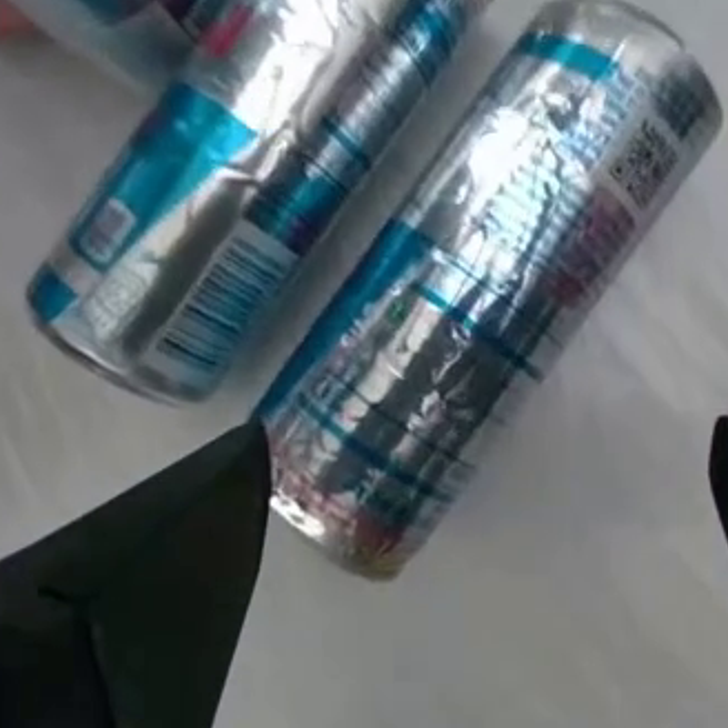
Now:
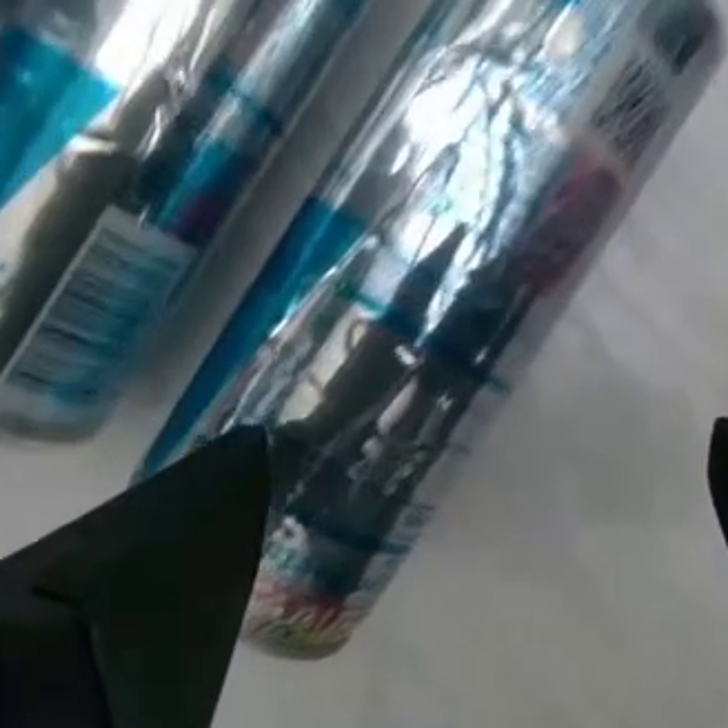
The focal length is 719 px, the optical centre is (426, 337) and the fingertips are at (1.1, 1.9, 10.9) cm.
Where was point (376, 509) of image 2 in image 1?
[430, 461]
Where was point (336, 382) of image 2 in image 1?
[405, 358]
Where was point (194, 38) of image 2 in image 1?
[310, 96]
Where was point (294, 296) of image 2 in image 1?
[375, 294]
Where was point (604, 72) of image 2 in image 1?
[621, 133]
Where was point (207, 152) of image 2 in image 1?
[314, 181]
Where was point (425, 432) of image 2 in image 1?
[472, 402]
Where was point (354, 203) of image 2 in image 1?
[424, 225]
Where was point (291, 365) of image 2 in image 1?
[372, 344]
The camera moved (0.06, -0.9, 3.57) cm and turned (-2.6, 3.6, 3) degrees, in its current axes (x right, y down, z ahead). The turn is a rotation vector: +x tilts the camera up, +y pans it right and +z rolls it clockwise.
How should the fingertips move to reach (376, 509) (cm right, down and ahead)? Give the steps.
In image 1: (430, 461)
Lens distortion: small
Without the rotation = (430, 461) rotated by (2.6, -3.6, -3) degrees = (391, 429)
Parallax in y = 429 − 509 = -80 px
Pixels from centre = 429 − 337 = 92 px
Depth = (focal length × move down − pixels from centre × move ahead) ÷ parallax = (719 × (-0.9) − 92 × 3.57) ÷ (-80) = (-647.1 − 328.44) ÷ (-80) = -975.54 ÷ (-80) = 12.2 cm
Right of the camera = (x − centre x) × depth ÷ focal length = (376 − 426) × 12.2 ÷ 719 = -0.8 cm
Down from the camera = (y − centre y) × depth ÷ focal length = (509 − 337) × 12.2 ÷ 719 = 2.9 cm
From the fingertips = (right, down, depth) − fingertips = (-0.8, 2.9, 12.2) − (1.1, 1.9, 10.9) = (-1.9, 1.0, 1.3) cm
Between the fingers? maybe
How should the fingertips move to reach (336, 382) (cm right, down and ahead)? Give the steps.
In image 1: (405, 358)
Lens distortion: small
Without the rotation = (405, 358) rotated by (2.6, -3.6, -3) degrees = (360, 328)
Parallax in y = 328 − 382 = -54 px
Pixels from centre = 328 − 337 = -9 px
Depth = (focal length × move down − pixels from centre × move ahead) ÷ parallax = (719 × (-0.9) − (-9) × 3.57) ÷ (-54) = (-647.1 − (-32.13)) ÷ (-54) = -614.97 ÷ (-54) = 11.4 cm
Right of the camera = (x − centre x) × depth ÷ focal length = (336 − 426) × 11.4 ÷ 719 = -1.4 cm
Down from the camera = (y − centre y) × depth ÷ focal length = (382 − 337) × 11.4 ÷ 719 = 0.7 cm
From the fingertips = (right, down, depth) − fingertips = (-1.4, 0.7, 11.4) − (1.1, 1.9, 10.9) = (-2.5, -1.2, 0.5) cm
Between the fingers? maybe
